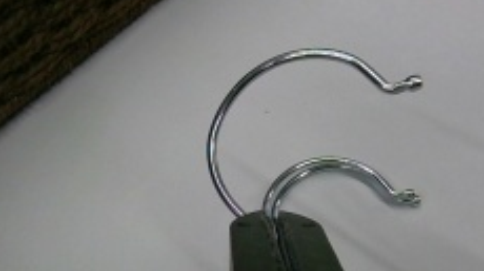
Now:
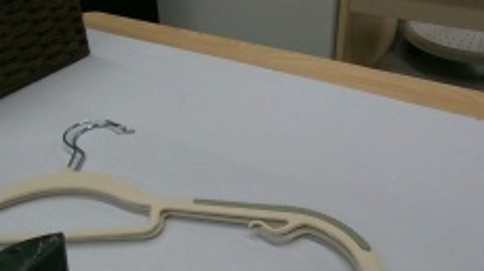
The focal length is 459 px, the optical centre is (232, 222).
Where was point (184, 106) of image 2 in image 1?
out of view
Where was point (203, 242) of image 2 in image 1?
out of view
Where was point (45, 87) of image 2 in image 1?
[179, 21]
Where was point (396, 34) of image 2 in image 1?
out of view
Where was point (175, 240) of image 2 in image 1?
out of view
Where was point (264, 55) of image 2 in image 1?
out of view
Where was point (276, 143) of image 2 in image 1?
out of view
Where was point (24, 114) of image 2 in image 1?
[148, 109]
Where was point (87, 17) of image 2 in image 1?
out of view
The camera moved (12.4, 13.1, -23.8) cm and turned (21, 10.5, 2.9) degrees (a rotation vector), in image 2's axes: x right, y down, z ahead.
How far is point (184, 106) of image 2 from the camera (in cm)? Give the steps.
Same point in image 1: out of view, so can't triangulate
Depth: about 43.2 cm
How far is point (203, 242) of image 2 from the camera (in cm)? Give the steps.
Same point in image 1: out of view, so can't triangulate
Depth: about 29.5 cm
